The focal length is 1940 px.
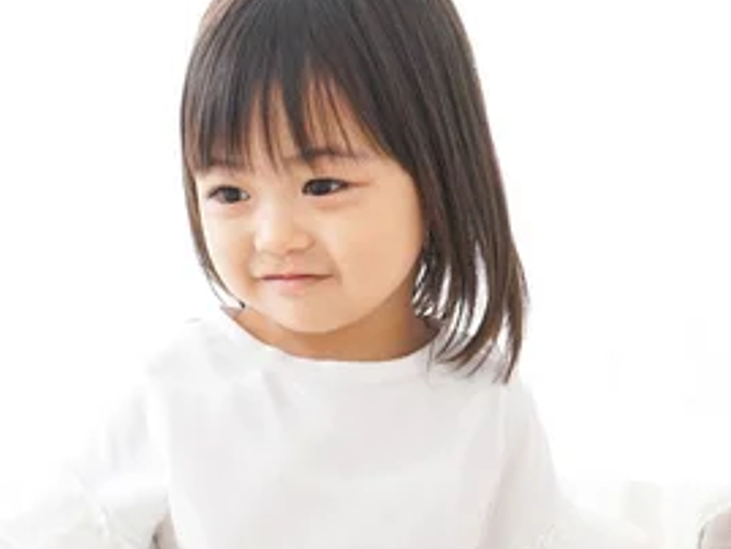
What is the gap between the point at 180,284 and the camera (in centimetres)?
310

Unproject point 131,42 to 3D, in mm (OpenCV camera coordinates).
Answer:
(-372, -370, 3071)

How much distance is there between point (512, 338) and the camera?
137 centimetres

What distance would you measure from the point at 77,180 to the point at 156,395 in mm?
1877

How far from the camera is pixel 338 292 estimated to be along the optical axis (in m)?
1.25

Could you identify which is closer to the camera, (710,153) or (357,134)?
(357,134)

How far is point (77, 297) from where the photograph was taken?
3.13 metres

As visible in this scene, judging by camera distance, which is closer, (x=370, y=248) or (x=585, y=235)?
(x=370, y=248)

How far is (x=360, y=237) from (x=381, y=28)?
13 cm

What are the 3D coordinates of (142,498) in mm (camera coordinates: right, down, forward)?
(-144, 145, 1241)

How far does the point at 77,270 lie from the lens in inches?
123

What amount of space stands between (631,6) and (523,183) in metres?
0.32

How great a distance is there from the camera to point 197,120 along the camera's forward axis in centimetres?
124

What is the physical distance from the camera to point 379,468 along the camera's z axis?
1.30m

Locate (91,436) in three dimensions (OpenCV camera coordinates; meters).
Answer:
(-0.18, 0.11, 1.27)

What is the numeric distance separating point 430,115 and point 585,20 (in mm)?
1813

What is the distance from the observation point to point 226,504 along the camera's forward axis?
1242 millimetres

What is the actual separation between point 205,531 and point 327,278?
180 millimetres

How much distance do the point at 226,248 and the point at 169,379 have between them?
98mm

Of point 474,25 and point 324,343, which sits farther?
point 474,25

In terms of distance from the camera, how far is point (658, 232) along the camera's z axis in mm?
3075
